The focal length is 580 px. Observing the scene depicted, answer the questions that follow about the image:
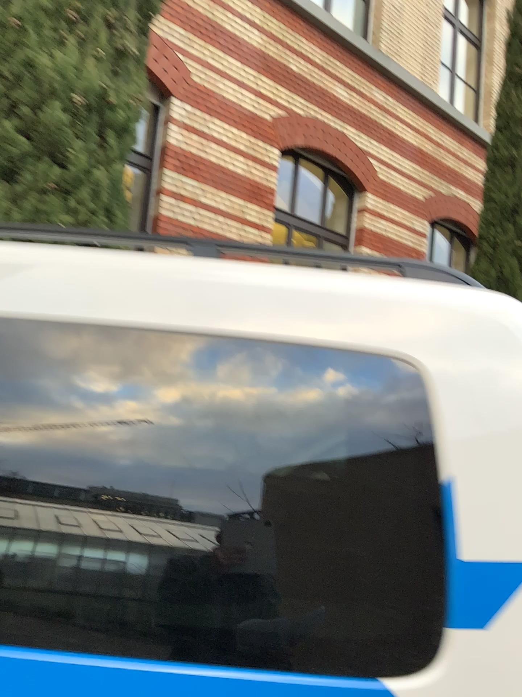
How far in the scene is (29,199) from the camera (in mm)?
3443

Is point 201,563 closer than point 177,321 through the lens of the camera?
Yes

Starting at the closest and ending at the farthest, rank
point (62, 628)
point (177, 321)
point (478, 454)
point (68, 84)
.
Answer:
point (62, 628) < point (478, 454) < point (177, 321) < point (68, 84)

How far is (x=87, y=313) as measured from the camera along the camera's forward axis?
1065 millimetres

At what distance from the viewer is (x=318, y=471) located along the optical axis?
98 centimetres

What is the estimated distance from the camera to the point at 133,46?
12.4ft

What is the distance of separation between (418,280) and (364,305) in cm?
13

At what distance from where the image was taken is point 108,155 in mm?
3629

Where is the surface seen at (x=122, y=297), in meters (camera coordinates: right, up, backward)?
(-0.26, 0.08, -1.09)

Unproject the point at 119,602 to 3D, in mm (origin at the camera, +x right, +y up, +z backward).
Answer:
(-227, -421, -934)

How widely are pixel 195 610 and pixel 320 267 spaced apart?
0.68m

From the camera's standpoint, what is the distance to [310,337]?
41.8 inches

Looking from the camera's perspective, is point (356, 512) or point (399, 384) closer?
point (356, 512)

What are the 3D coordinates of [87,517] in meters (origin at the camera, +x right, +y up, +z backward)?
(-0.27, -0.28, -0.91)

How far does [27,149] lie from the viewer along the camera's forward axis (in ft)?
11.3

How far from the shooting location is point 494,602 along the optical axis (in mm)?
904

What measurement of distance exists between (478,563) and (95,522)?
612 millimetres

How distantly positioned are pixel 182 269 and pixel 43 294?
265 millimetres

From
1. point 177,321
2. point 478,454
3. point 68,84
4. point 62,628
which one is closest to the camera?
point 62,628

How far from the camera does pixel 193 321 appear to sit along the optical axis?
3.49 ft

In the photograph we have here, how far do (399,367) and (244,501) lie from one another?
0.37 meters

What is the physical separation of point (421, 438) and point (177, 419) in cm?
41

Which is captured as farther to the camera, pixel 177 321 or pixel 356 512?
pixel 177 321
